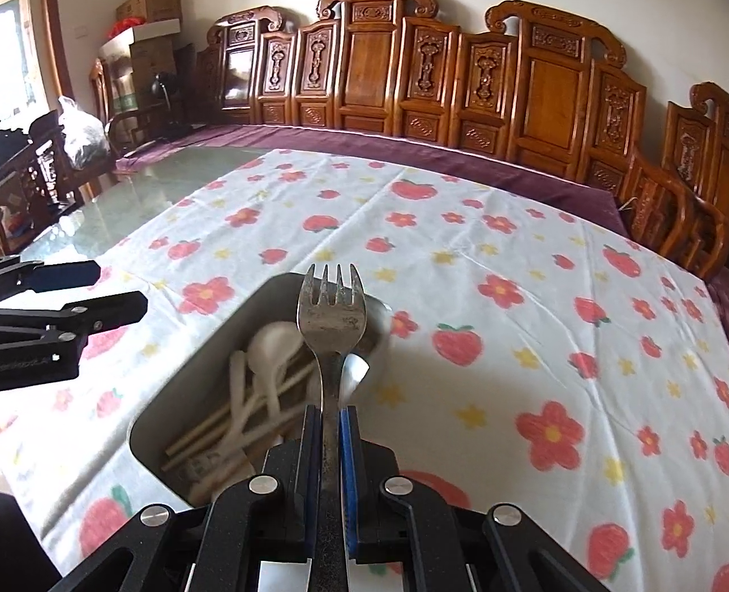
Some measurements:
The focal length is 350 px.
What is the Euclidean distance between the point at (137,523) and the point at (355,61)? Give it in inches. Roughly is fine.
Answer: 60 inches
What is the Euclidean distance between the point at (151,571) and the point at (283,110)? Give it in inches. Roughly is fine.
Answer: 66 inches
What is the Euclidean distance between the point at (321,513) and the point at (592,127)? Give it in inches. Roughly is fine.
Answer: 52 inches
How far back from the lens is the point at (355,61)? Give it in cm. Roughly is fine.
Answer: 119 centimetres
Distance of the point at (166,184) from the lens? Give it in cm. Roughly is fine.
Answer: 66 centimetres
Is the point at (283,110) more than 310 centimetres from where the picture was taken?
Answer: no
